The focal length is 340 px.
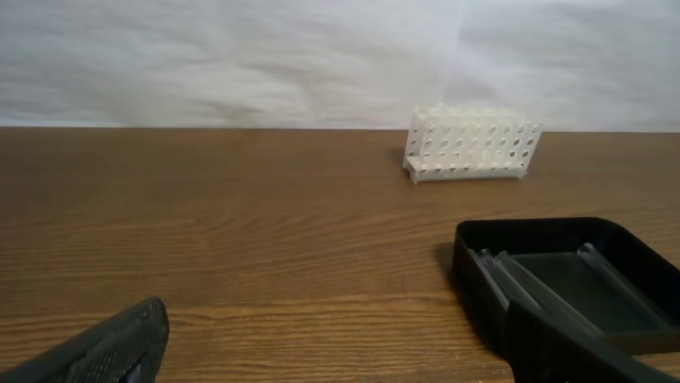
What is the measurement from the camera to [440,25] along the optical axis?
0.553m

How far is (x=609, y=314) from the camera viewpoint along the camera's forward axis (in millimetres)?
307

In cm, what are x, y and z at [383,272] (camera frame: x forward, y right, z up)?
(33.4, 4.8, -7.8)

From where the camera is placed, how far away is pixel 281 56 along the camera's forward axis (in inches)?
21.78

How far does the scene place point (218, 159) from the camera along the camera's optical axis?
50.8cm

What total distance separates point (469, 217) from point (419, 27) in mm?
326

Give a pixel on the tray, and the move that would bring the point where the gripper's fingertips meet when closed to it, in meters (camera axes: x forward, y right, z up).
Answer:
(474, 261), offset (0.195, 0.119, -0.023)

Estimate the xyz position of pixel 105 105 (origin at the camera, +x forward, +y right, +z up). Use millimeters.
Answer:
(565, -378, 144)

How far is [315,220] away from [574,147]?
1.735 feet

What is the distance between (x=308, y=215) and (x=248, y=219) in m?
0.069

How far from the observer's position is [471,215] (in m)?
0.425

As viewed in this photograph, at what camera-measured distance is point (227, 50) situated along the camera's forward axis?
540mm

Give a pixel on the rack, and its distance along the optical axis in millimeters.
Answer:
(472,144), 458 millimeters

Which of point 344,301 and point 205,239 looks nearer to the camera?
point 344,301

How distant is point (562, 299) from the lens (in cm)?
31.6

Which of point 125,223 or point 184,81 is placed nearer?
point 125,223

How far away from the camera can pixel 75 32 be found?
0.505m

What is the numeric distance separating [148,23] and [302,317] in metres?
0.488

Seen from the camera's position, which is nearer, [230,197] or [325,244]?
[325,244]
